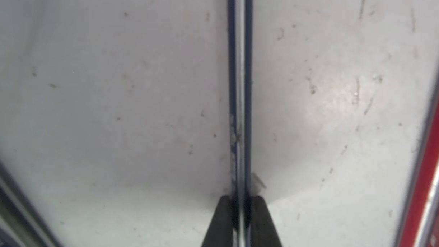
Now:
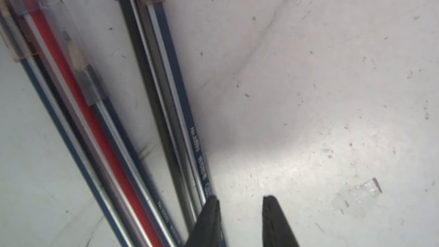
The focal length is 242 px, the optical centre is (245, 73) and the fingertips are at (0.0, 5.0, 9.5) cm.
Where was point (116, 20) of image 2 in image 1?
out of view
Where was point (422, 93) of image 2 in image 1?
[302, 58]
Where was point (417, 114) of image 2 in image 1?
[299, 88]
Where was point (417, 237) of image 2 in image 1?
[319, 230]
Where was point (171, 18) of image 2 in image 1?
out of view
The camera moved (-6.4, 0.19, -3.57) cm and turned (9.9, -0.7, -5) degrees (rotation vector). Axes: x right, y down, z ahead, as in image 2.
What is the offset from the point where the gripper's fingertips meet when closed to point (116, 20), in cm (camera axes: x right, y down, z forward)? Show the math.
Same point in image 1: out of view, so can't triangulate
Depth ≈ 10.9 cm
Right of the camera ≈ -5.8 cm
Down from the camera ≈ -2.2 cm
Offset = (right, down, depth) - fingertips = (-5.8, -2.2, 10.9) - (0.0, 5.0, 9.5) = (-5.8, -7.2, 1.4) cm
Between the fingers? no
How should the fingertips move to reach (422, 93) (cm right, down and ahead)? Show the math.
Same point in image 1: (302, 58)
Lens distortion: small
Corrected for the turn = (302, 58) rotated by (-9.9, 0.7, 5) degrees = (305, 105)
Shift in x = 305 - 422 = -117 px
Pixels from centre = 305 - 245 = 60 px
Depth = (focal length · move right - pixels from centre · move ahead) / shift = (242 · (-6.4) - 60 · (-3.57)) / (-117) = (-1548.8 - (-214.2)) / (-117) = -1334.6 / (-117) = 11.4 cm
Right of the camera = (x - centre x) · depth / focal length = (422 - 245) · 11.4 / 242 = 8.3 cm
Down from the camera = (y - centre y) · depth / focal length = (93 - 73) · 11.4 / 242 = 0.9 cm
Offset = (right, down, depth) - fingertips = (8.3, 0.9, 11.4) - (0.0, 5.0, 9.5) = (8.3, -4.1, 1.9) cm
Between the fingers? no
